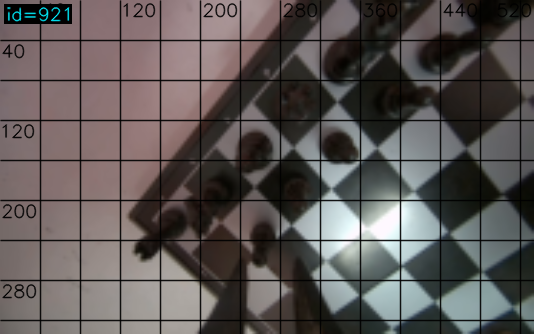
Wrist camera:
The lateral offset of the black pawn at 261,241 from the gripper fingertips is 0.1 inches left.
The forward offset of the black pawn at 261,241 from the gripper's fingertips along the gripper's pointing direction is 0.6 inches.
